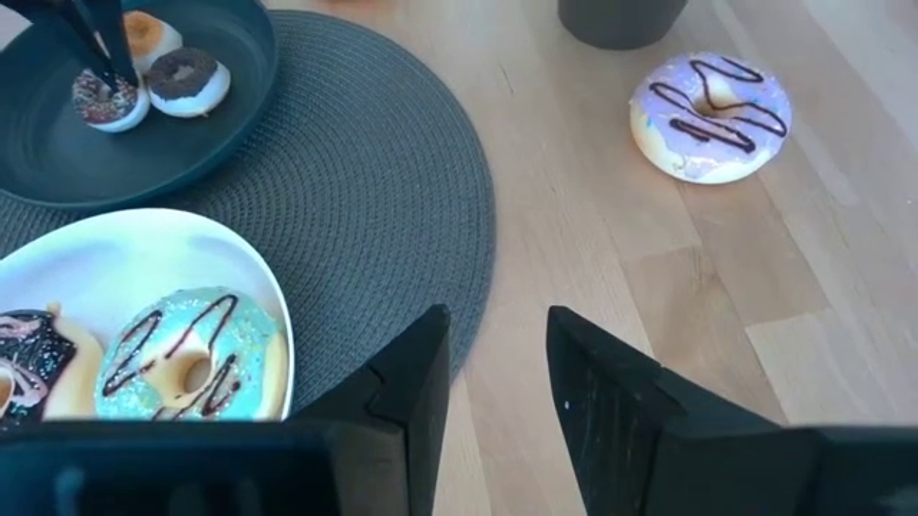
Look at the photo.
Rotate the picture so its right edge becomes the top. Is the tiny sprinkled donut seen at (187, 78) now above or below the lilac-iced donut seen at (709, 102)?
below
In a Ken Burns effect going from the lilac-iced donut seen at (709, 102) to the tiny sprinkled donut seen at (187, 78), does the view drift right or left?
left
